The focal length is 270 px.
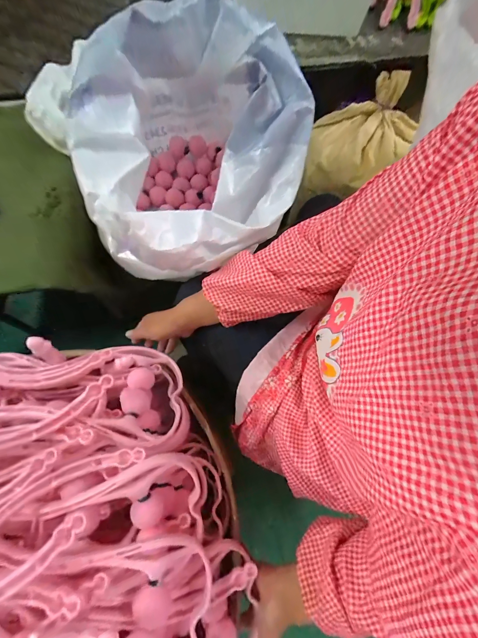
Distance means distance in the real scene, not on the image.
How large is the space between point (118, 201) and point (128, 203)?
0.025m

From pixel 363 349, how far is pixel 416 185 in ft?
0.506

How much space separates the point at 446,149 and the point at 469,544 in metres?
0.264

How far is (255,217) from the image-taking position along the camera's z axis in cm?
44.8

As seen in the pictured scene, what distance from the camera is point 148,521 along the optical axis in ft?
1.070

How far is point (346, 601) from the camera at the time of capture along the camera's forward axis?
304mm

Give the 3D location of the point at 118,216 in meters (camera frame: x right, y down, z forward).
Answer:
(-0.149, -0.124, 0.347)

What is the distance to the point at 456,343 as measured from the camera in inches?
5.55

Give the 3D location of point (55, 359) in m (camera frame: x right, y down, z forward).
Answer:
(-0.286, 0.065, 0.426)

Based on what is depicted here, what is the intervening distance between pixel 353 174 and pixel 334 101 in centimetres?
19.3

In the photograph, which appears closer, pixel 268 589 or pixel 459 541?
pixel 459 541

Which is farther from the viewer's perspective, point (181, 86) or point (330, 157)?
point (330, 157)

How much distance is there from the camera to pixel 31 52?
795 mm

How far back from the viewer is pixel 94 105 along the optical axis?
367 mm

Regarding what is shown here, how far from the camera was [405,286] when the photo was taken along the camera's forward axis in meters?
0.207

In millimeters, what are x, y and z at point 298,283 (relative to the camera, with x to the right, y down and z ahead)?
(80, -46, 369)

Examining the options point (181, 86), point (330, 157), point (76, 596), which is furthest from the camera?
point (330, 157)

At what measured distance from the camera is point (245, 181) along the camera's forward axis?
0.442 m

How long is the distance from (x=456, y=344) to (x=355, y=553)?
34.8 centimetres

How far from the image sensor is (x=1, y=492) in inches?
12.39

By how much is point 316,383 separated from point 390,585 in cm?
21.5

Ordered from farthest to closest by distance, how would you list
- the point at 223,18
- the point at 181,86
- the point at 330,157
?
the point at 330,157 → the point at 181,86 → the point at 223,18

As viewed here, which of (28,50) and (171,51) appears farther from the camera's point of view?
(28,50)
